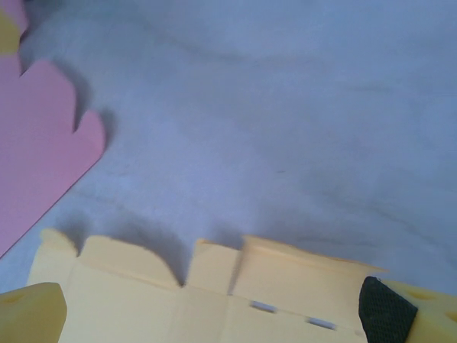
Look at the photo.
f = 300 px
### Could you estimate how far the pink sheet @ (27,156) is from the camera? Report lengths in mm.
304 mm

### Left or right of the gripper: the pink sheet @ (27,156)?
Left

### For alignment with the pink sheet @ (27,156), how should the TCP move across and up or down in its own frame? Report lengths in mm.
Left: 187 mm and down: 36 mm

